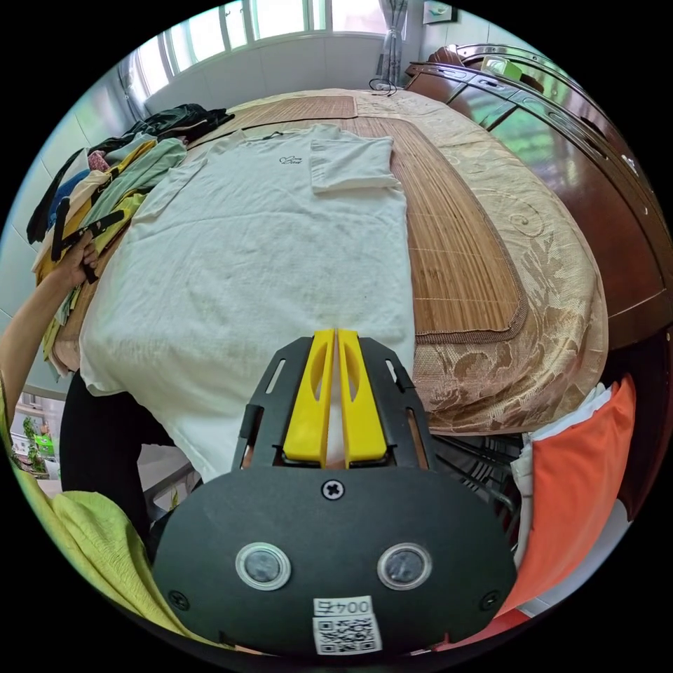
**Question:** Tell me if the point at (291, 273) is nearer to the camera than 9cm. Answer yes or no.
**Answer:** no

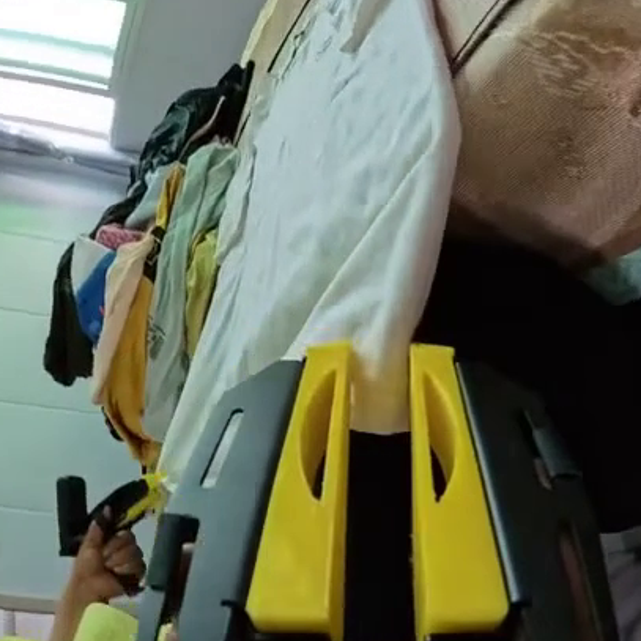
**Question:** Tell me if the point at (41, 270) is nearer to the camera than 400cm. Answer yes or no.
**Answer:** yes

